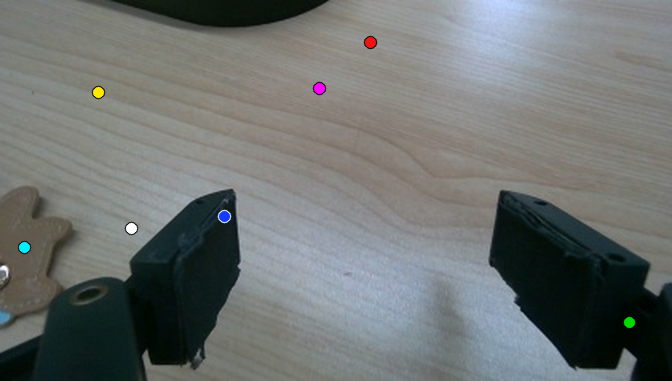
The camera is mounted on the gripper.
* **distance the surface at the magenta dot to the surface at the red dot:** 0.045 m
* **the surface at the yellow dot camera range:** 0.185 m
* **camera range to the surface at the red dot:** 0.195 m
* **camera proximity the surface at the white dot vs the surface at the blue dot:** the surface at the blue dot
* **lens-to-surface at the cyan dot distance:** 0.136 m
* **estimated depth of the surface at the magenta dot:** 0.179 m
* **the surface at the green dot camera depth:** 0.064 m
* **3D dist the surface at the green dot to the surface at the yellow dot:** 0.232 m
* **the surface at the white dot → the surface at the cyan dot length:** 0.040 m
